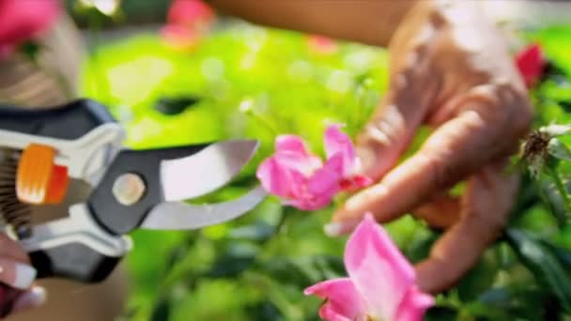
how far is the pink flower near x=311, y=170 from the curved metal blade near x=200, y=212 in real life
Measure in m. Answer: Approximately 0.049 m.
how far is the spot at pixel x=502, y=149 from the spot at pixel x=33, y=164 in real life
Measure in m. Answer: Approximately 0.192 m.
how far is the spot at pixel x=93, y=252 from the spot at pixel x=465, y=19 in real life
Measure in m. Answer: Approximately 0.194 m.
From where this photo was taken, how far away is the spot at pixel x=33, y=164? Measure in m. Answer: Approximately 0.488 m.
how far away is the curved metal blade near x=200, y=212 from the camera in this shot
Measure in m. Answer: Approximately 0.496 m.
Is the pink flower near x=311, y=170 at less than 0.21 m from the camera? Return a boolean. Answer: False
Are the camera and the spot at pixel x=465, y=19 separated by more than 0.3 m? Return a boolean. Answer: True
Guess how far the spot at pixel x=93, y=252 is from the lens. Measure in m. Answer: Approximately 0.501 m.
